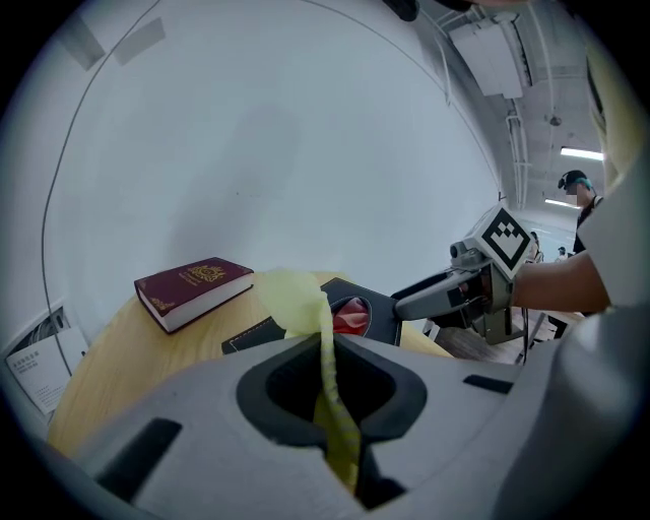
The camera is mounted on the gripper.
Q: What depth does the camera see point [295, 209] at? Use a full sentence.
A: Relative to the camera, point [295, 209] sits at a depth of 46.5 centimeters.
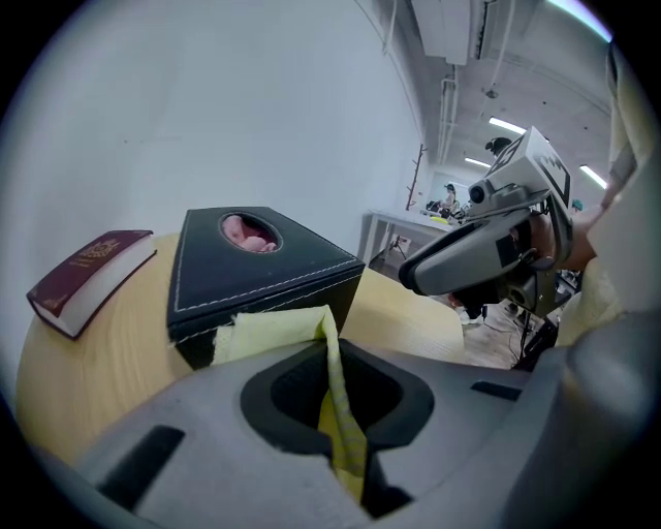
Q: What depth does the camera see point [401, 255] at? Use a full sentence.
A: Relative to the camera, point [401, 255] sits at a depth of 245.0 centimeters.
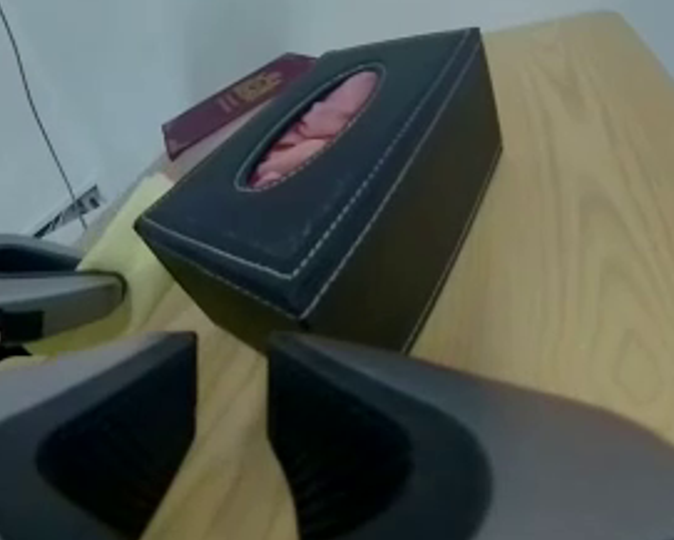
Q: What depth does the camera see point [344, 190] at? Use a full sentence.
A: Relative to the camera, point [344, 190] sits at a depth of 15.1 centimeters.
